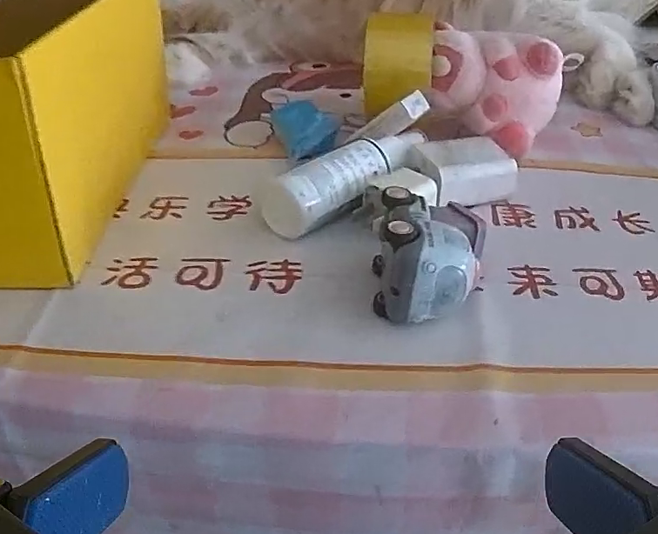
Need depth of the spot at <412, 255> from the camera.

Around 256 mm

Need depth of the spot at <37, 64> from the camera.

Around 246 mm

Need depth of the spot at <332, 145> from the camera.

Around 416 mm

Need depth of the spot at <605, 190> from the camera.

Around 379 mm

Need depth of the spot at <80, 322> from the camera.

Around 277 mm

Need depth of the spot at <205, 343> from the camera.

Around 267 mm

